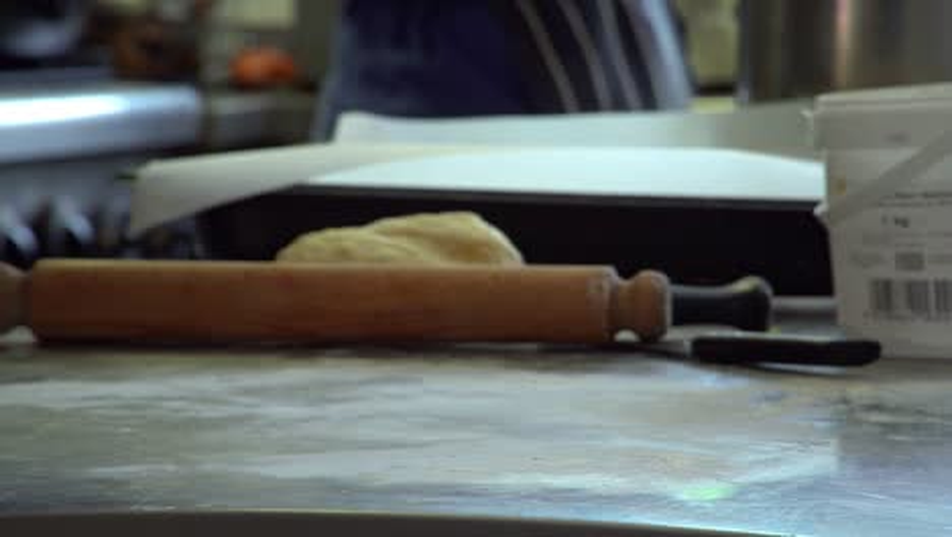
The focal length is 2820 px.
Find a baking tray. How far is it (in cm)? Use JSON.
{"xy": [564, 228], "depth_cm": 162.9}
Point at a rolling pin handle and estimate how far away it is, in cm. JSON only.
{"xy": [643, 306], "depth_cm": 148.4}
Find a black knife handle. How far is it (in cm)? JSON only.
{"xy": [784, 350], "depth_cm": 143.9}
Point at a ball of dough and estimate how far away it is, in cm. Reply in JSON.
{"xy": [407, 243], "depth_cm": 155.0}
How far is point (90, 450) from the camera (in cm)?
122.8
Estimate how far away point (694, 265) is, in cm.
162.2
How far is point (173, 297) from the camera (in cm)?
149.3
